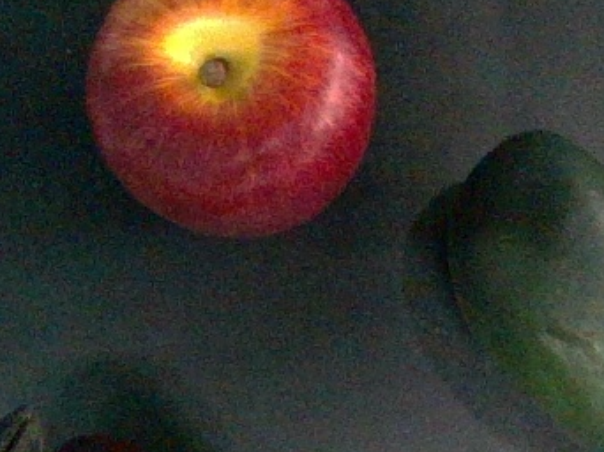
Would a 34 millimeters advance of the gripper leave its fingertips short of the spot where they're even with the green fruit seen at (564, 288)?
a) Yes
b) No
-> a)
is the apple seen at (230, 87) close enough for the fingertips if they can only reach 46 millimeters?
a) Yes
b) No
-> b)
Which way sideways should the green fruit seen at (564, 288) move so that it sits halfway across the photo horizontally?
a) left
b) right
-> a)
